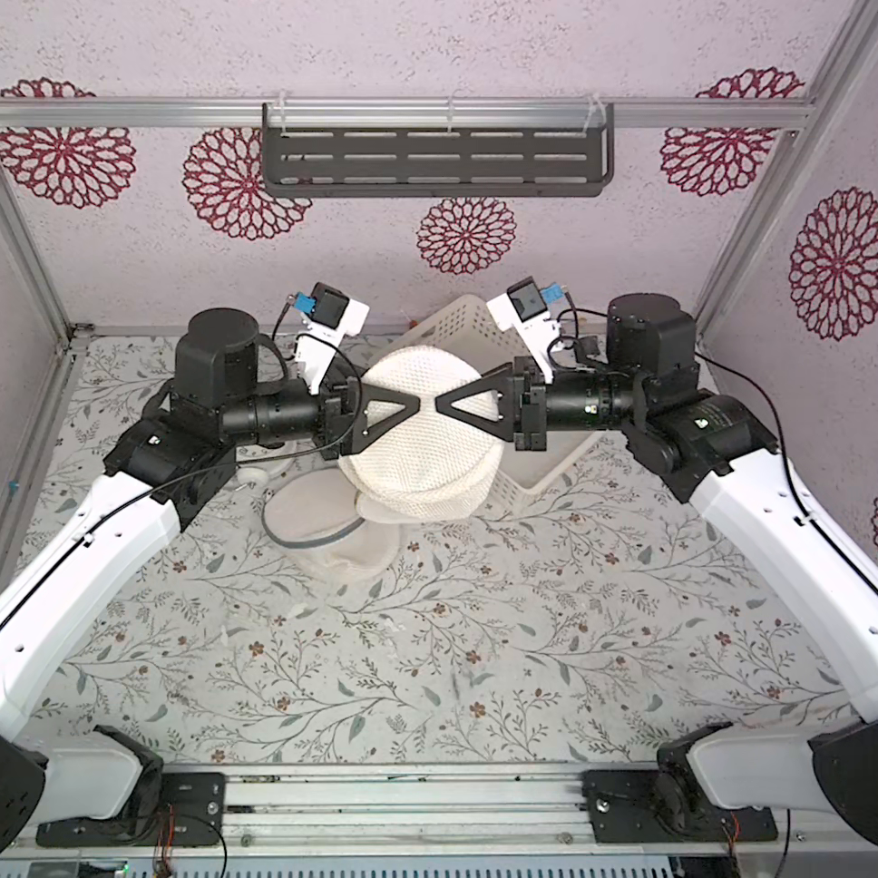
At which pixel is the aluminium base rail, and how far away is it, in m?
(484, 817), 0.756 m
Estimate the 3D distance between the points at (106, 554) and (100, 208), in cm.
77.9
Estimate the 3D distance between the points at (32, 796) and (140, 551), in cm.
17.1
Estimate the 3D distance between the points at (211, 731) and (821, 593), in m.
0.66
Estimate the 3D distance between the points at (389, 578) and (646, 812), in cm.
39.0
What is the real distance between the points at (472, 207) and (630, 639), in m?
0.69
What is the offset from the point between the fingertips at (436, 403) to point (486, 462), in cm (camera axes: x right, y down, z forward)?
4.8, 5.7, 0.0
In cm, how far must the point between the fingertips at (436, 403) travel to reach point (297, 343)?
15.4
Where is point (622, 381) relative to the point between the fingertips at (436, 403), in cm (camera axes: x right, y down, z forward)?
15.6, -2.0, -6.1
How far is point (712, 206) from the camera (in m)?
1.11
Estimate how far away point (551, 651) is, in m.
0.87
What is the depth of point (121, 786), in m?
0.62
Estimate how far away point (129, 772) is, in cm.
63.1
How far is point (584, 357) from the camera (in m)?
0.60
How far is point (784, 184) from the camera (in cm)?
101.9
